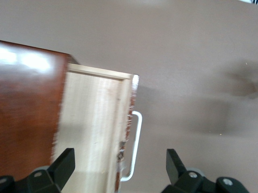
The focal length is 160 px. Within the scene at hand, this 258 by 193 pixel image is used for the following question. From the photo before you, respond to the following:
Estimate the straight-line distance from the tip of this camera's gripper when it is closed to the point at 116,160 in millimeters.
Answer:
189

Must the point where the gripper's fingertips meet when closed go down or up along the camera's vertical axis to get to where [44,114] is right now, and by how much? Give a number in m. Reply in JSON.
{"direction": "up", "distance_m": 0.034}

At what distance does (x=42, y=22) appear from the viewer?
45.3cm

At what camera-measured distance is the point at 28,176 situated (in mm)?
103

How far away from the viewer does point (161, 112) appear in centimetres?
53.0

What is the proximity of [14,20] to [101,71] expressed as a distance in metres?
0.336

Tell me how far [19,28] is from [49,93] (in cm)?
31.6

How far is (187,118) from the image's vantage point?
54.6cm

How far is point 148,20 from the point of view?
0.501m

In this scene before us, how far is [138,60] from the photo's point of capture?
0.505 m

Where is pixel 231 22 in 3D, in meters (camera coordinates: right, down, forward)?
(0.359, -0.268, 0.547)

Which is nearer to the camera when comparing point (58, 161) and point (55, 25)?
point (58, 161)

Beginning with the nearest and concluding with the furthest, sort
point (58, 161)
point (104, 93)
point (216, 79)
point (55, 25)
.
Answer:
1. point (58, 161)
2. point (104, 93)
3. point (55, 25)
4. point (216, 79)

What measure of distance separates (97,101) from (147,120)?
0.225 m

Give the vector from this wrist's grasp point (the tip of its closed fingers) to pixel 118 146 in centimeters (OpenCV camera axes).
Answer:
(-1.4, 4.2, 17.4)

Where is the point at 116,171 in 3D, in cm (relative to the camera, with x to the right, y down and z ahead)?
(-2.9, 15.4, 32.7)

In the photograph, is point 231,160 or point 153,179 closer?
point 153,179

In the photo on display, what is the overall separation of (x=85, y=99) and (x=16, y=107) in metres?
0.129

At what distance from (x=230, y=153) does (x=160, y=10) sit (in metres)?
0.571

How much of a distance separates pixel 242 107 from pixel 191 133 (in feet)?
0.737

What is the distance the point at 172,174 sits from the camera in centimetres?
12.8

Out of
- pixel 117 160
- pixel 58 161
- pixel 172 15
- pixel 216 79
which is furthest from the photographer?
pixel 216 79

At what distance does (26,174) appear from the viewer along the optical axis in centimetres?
27.0

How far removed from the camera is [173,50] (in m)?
0.522

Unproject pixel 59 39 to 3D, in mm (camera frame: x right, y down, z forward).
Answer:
(-211, -174, 463)

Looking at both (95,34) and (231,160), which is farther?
(231,160)

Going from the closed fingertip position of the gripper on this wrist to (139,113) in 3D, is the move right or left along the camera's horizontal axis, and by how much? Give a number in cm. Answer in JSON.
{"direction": "right", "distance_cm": 4.1}
